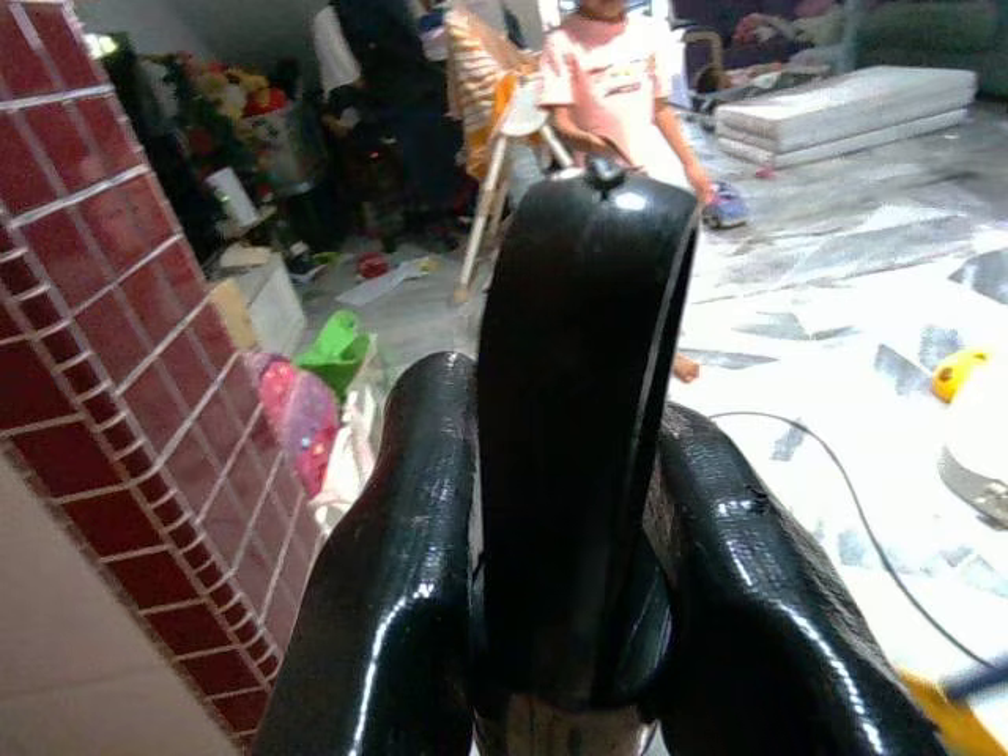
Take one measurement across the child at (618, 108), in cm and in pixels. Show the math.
True span ≈ 23.5 cm
Endpoints: (555, 126), (668, 95)
Span in the image = √((668 - 555)² + (126 - 95)²) = 117 px
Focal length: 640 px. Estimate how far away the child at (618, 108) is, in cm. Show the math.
Depth = focal length · true span / span in the image = 640 · 23.5 / 117 = 128.5 cm
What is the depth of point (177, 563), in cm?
40.2
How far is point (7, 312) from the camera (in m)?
0.303
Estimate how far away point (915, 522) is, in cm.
103.4
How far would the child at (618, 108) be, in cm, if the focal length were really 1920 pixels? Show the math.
Depth = focal length · true span / span in the image = 1920 · 23.5 / 117 = 385.6 cm
